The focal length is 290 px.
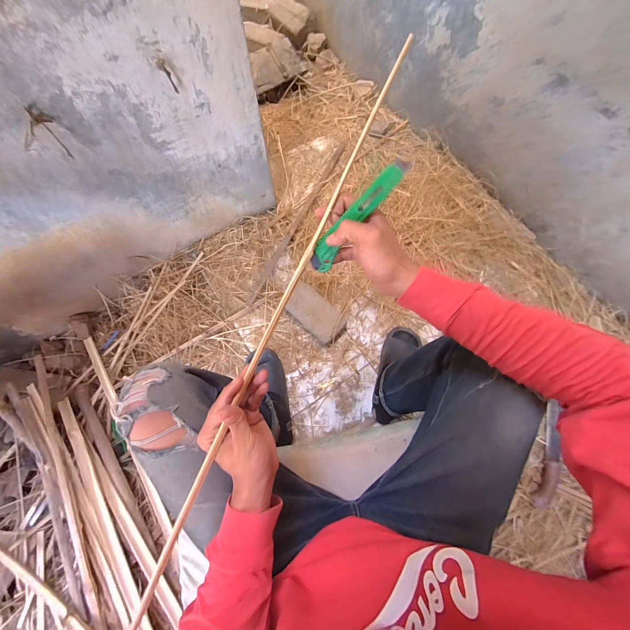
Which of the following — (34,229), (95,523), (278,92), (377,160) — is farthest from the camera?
(278,92)

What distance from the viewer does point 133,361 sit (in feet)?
2.992

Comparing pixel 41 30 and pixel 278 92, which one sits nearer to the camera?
pixel 41 30

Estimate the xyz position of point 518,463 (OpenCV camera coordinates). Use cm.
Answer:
(27.9, 20.3, 39.6)

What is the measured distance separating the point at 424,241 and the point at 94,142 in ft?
3.135

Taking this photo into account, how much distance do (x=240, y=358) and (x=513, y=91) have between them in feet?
3.889

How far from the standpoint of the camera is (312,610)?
35.4 cm

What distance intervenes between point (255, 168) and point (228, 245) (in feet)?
0.901

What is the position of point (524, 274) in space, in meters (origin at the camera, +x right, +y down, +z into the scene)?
(0.735, -0.142, 1.011)

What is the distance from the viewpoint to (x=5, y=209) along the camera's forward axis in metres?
0.601

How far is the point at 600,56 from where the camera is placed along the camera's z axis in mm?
696

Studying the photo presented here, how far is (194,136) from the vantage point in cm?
71.4

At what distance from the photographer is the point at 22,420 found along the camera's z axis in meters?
0.805

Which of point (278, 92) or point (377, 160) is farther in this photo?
point (278, 92)

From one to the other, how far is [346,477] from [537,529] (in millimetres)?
609

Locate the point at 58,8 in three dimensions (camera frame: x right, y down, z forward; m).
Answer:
(-0.390, -0.465, 0.438)

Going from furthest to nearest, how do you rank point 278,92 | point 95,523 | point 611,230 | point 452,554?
point 278,92 → point 611,230 → point 95,523 → point 452,554

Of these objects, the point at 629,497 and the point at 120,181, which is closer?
the point at 629,497

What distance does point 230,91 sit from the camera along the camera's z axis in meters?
0.679

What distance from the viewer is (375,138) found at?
1.220 m

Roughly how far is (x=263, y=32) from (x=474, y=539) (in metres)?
2.018

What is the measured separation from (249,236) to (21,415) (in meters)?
0.845

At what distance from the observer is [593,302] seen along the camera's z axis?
0.954m
